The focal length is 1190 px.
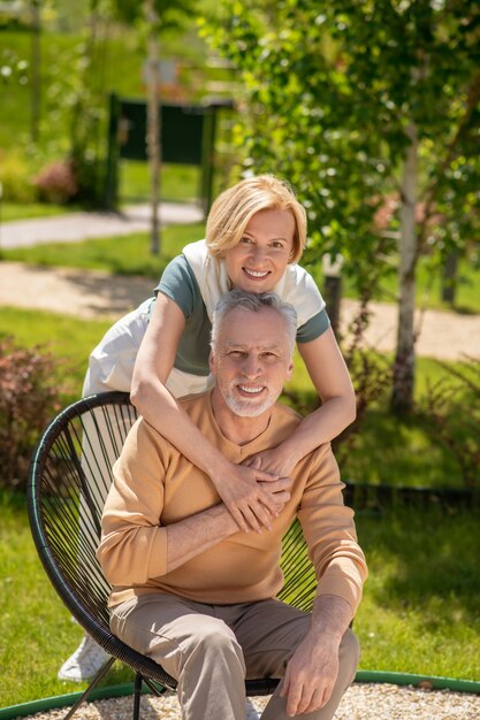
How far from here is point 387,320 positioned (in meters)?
9.20

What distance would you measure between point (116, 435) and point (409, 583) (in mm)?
1472

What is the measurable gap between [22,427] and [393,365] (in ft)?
5.98

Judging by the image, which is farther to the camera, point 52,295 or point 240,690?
point 52,295

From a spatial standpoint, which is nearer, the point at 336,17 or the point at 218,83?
the point at 336,17

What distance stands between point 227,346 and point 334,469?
1.45ft

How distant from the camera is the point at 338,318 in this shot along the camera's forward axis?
572cm

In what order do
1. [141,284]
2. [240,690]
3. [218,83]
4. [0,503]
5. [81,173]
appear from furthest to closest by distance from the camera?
[218,83], [81,173], [141,284], [0,503], [240,690]

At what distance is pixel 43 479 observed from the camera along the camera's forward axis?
310 cm

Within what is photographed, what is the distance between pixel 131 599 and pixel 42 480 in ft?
1.50

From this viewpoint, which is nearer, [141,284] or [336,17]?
[336,17]

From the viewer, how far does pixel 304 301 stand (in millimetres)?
3064

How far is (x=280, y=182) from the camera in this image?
300 centimetres

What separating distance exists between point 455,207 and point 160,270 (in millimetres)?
4662

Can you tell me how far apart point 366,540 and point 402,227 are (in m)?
2.18

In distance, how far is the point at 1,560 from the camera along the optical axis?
4.48 metres

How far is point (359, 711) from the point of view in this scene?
11.1ft

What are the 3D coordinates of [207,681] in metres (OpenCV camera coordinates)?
(-0.07, 0.68, 2.49)

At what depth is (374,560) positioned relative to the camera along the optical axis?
15.2ft

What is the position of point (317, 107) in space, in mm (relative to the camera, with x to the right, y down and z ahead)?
(391, -1282, 6023)

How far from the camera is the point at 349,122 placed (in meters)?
5.95

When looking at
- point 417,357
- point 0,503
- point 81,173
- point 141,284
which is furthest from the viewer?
point 81,173

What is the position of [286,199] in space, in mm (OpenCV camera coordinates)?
(112, -392, 2896)
